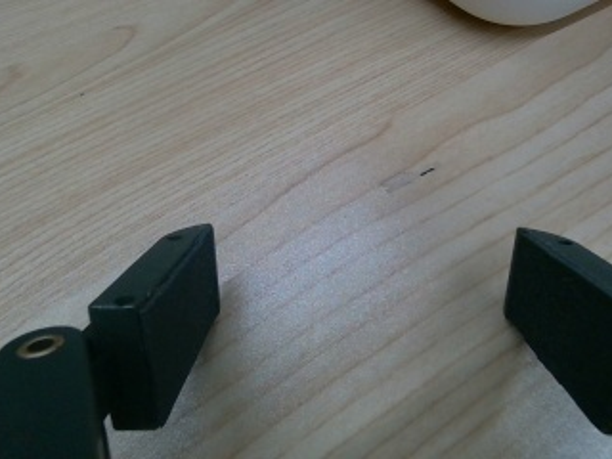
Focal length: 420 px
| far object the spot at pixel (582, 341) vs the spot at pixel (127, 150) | the spot at pixel (127, 150) |
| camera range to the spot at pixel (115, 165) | 12.8 centimetres |
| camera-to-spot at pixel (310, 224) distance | 11.6 centimetres |
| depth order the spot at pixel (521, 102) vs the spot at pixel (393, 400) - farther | the spot at pixel (521, 102) |
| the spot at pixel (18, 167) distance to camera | 12.8 centimetres |
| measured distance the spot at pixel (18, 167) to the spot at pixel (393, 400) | 12.6 centimetres |
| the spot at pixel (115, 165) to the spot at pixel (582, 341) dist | 12.6 centimetres |
